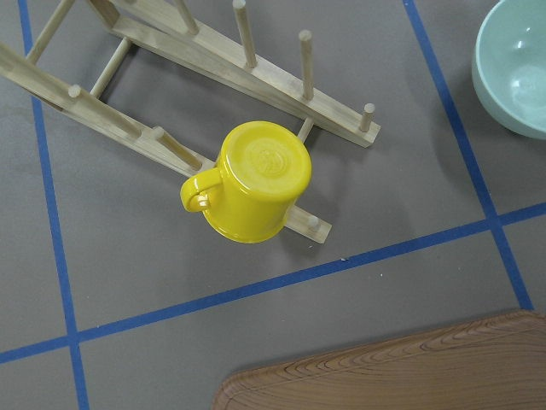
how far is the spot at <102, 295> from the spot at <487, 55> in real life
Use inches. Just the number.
15.4
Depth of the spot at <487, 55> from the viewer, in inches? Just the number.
12.5
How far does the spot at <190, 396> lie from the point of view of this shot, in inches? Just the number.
13.6
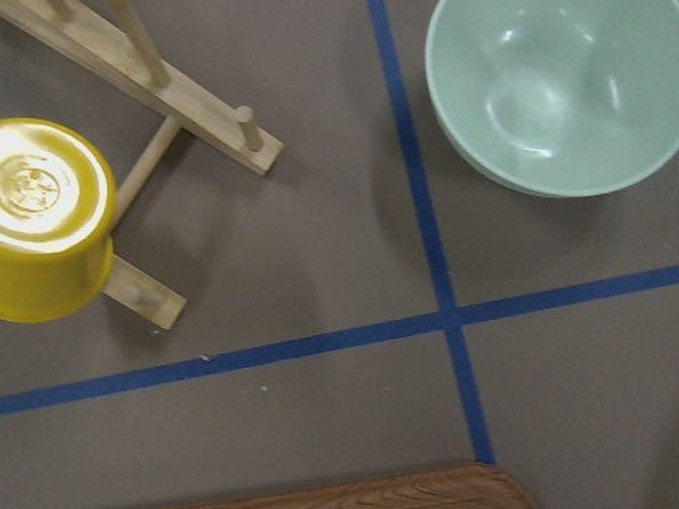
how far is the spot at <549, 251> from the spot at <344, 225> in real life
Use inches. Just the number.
4.5
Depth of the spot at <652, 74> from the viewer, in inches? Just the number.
12.7
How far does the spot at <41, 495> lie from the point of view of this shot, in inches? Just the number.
13.2
